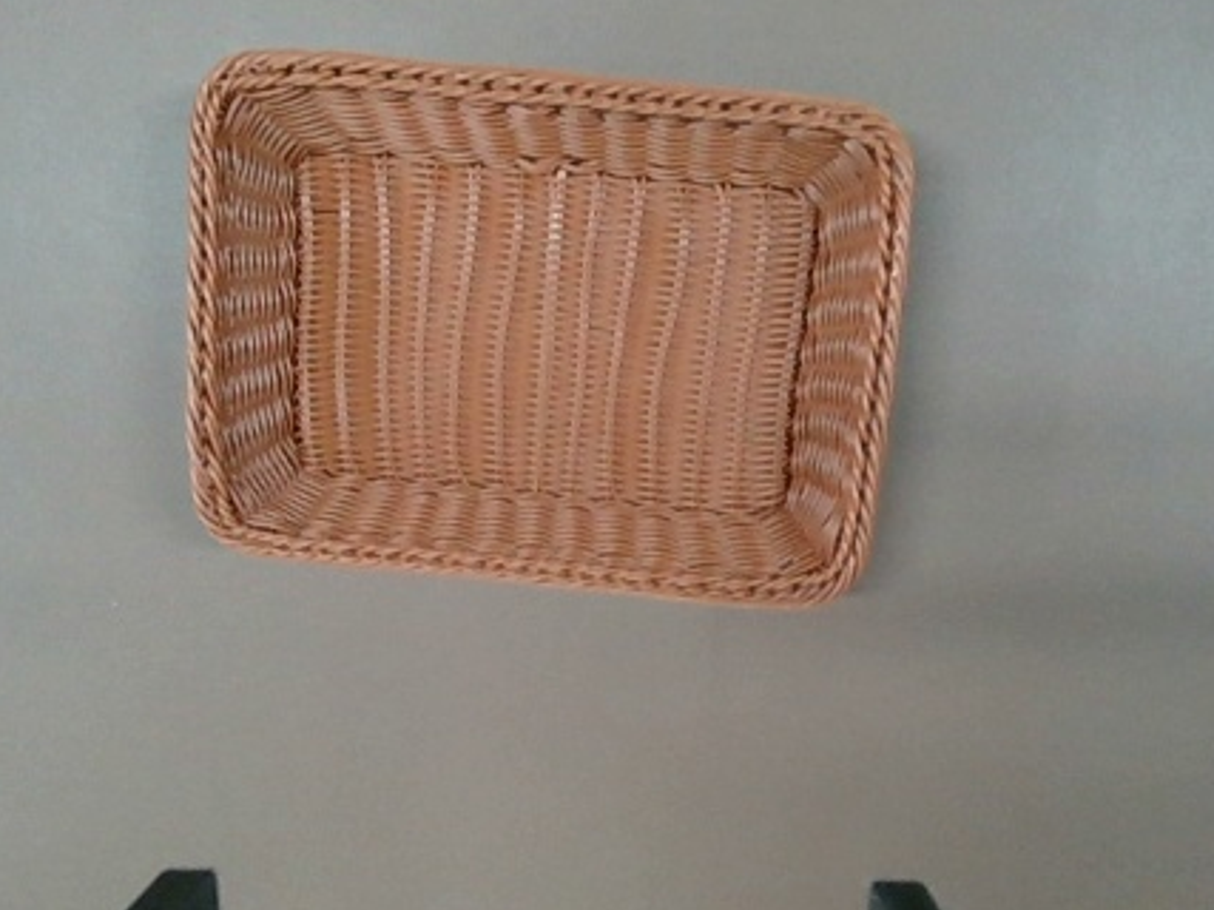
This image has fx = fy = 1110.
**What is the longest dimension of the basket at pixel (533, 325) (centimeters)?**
34.5 cm

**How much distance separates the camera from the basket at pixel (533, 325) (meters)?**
0.596 m

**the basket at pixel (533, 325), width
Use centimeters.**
24.4 cm

